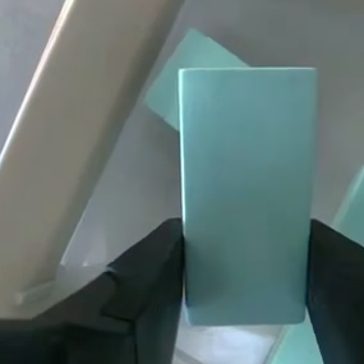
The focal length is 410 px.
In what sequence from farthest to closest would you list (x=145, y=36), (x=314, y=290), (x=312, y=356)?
(x=145, y=36), (x=312, y=356), (x=314, y=290)

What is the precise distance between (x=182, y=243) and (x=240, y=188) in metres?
0.02

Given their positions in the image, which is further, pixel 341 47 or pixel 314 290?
pixel 341 47

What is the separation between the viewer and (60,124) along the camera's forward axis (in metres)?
0.14

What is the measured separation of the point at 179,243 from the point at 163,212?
7.1 cm

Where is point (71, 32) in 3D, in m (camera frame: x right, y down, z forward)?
(-0.034, -0.046, 0.128)

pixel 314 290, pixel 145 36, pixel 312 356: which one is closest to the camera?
pixel 314 290

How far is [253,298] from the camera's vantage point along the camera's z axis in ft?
0.33

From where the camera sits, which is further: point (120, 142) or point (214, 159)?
point (120, 142)

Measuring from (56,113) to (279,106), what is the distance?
7.7 centimetres

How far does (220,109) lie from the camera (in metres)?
0.09

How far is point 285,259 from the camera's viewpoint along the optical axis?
9.7 cm

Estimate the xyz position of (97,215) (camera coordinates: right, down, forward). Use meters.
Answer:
(-0.034, 0.013, 0.171)

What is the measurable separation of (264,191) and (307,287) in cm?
2.5

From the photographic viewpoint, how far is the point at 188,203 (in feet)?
0.31

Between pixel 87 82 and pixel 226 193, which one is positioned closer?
pixel 226 193

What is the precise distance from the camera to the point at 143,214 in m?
0.17

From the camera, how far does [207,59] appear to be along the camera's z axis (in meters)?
0.13

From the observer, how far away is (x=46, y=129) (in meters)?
0.13

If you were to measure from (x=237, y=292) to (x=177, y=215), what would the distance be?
0.213 feet

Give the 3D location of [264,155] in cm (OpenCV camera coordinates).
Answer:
(1.9, -0.6, 9.2)

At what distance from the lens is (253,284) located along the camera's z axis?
9.8 cm
